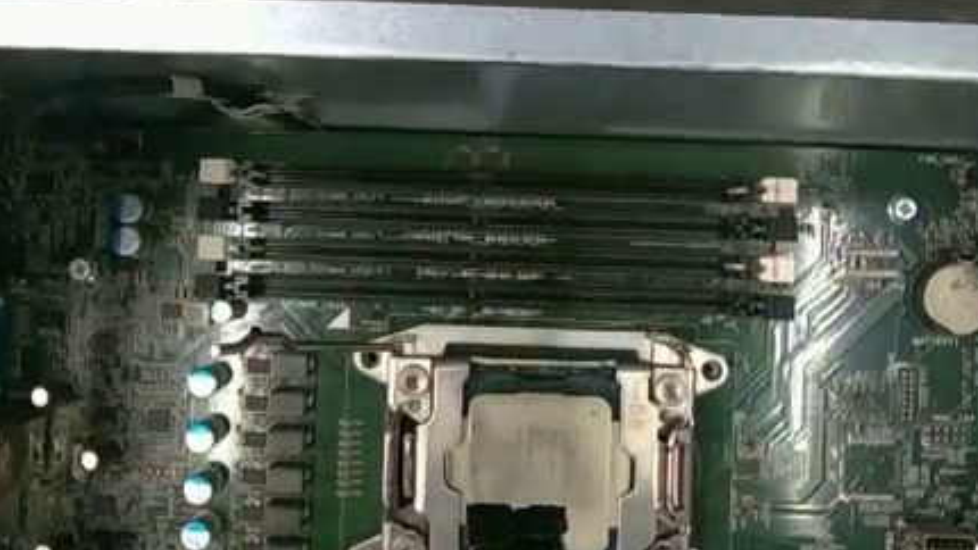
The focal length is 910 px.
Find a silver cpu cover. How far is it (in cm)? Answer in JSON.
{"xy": [519, 417], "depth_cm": 24.1}
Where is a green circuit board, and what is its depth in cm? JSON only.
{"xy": [863, 432], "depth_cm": 24.7}
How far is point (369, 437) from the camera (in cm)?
24.9
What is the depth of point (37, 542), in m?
0.247
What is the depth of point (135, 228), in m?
0.247
